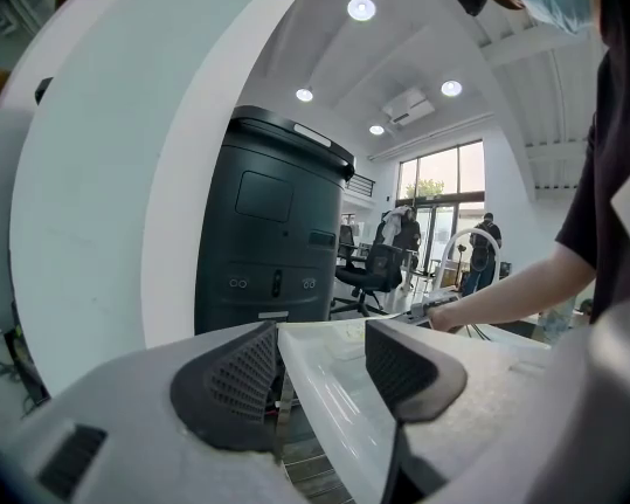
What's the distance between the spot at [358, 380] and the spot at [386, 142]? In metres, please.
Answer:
7.51 m
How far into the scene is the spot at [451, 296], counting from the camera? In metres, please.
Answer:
0.32 m
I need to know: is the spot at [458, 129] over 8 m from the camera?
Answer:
no
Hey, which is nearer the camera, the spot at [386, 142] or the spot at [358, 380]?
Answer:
the spot at [358, 380]
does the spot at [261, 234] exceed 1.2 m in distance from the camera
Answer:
no
